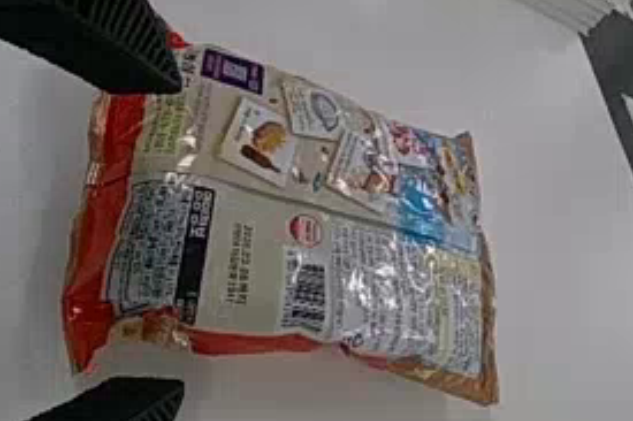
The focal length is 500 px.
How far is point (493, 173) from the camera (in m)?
0.394
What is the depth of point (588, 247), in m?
0.413
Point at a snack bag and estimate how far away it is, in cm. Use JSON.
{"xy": [279, 235], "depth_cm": 20.9}
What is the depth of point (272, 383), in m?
0.230
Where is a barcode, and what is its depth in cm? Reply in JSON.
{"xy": [302, 311], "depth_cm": 19.8}
